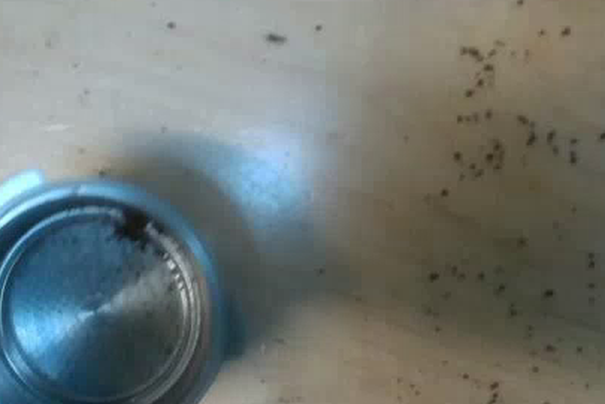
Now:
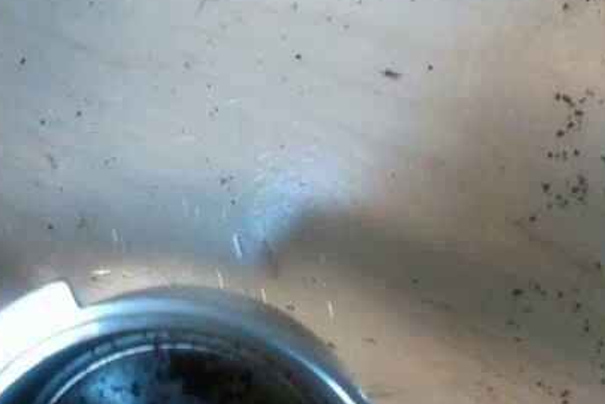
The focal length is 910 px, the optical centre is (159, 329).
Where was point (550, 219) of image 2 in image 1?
[462, 194]
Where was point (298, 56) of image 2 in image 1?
[170, 24]
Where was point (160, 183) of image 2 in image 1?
hidden
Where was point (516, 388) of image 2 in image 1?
[441, 383]
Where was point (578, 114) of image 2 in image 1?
[488, 69]
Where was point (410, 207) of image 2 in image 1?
[309, 189]
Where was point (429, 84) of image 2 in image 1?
[319, 47]
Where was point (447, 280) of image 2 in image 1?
[356, 268]
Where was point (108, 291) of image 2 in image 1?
out of view
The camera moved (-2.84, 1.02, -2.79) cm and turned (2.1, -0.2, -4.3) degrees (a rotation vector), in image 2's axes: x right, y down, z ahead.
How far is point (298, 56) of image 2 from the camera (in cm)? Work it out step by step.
Match in image 1: (170, 24)
Lens distortion: small
Corrected for the turn = (170, 24) rotated by (-2.1, 0.2, 4.3) degrees = (194, 62)
Disparity in x = 194 - 298 = -104 px
Pixels from centre = 194 - 159 = 35 px
Depth = (focal length · move right - pixels from centre · move ahead) / disparity = (910 · (-2.84) - 35 · (-2.79)) / (-104) = (-2584.4 - (-97.65)) / (-104) = -2486.75 / (-104) = 23.9 cm
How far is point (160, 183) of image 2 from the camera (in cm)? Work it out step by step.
Match in image 1: hidden, so can't triangulate
Depth by eye ≈ 25.8 cm
